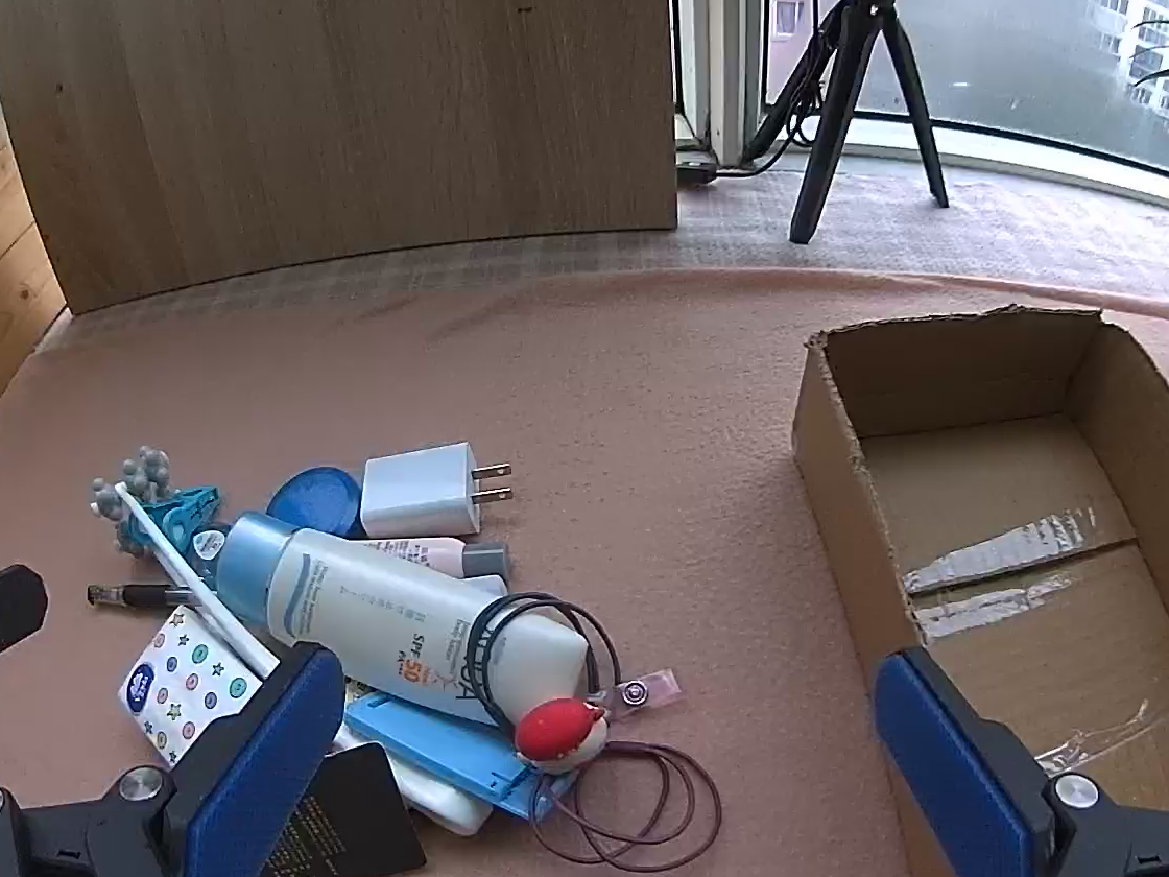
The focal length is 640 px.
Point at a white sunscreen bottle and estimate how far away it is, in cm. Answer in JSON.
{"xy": [397, 623], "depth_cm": 20.1}
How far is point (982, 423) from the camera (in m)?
0.268
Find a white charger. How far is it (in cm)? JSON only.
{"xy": [426, 491], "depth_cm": 25.1}
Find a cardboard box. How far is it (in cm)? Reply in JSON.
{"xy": [1018, 496], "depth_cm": 24.2}
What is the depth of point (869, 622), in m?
0.188
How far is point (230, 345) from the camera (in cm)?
36.7
